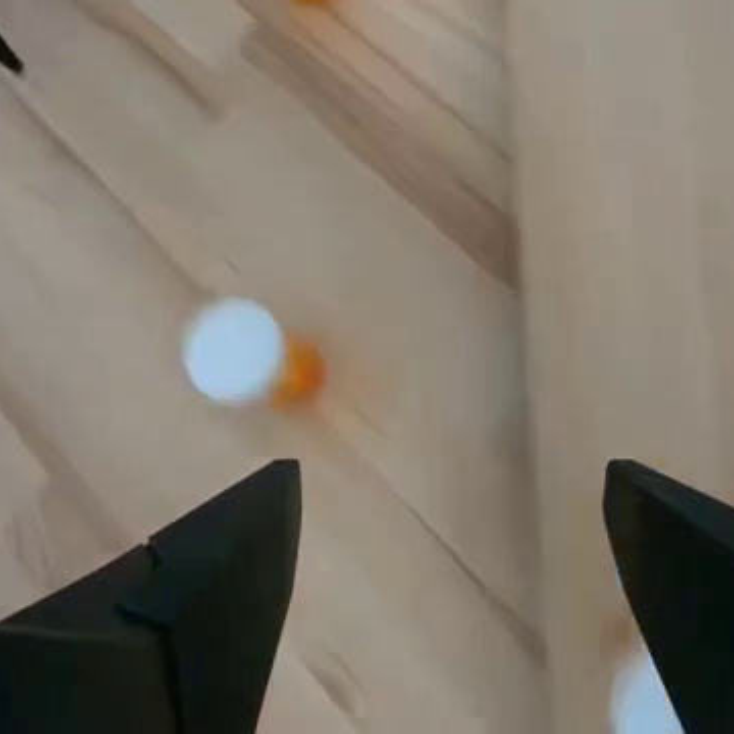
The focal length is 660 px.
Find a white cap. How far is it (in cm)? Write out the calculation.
Pixel: (233, 345)
Edges: (224, 402), (242, 299)
Size in pixels = √((242 - 224)² + (402 - 299)²) = 105 px
Real size ≈ 4.5 cm
Distance from the camera = focal length × real size / size in pixels = 660 × 4.5 / 105 = 28.3 cm
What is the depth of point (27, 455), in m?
0.38
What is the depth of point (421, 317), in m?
0.34
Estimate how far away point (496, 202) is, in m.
0.34
